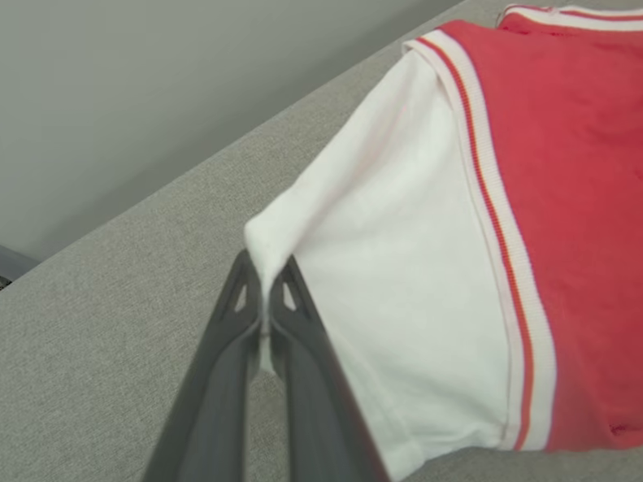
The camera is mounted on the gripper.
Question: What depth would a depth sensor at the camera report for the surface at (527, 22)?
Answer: Depth: 198 mm.

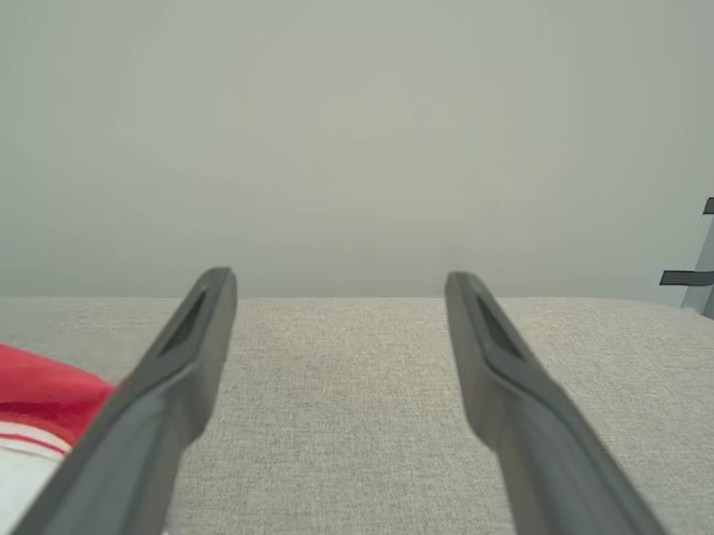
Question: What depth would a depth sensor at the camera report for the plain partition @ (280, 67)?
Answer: Depth: 520 mm.

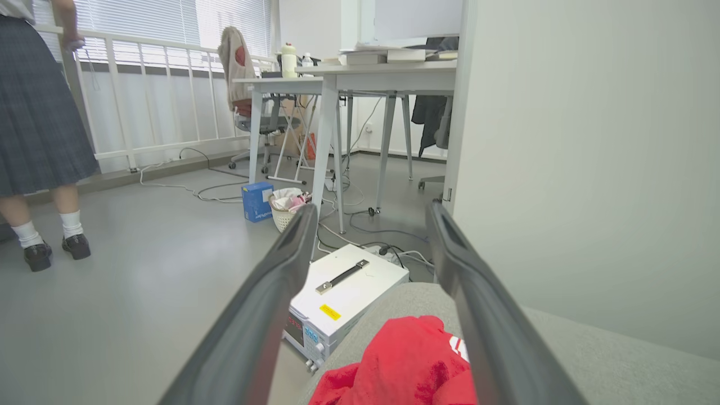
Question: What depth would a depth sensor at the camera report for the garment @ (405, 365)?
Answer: Depth: 207 mm.

